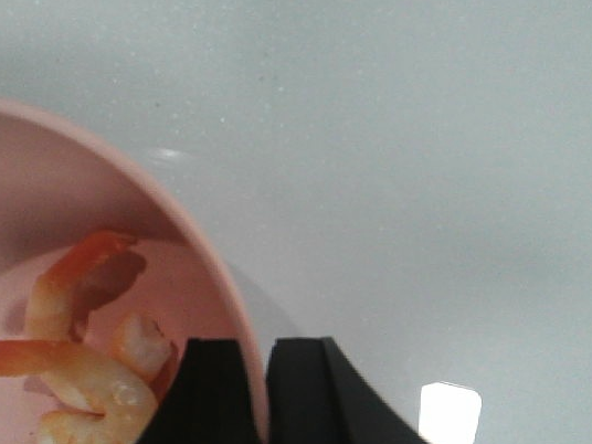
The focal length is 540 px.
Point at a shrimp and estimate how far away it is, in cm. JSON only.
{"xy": [51, 300], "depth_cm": 16.0}
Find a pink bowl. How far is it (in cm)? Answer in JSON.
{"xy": [7, 182], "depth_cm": 14.3}
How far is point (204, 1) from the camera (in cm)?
15.7
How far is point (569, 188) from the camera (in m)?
0.145
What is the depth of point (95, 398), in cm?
15.2
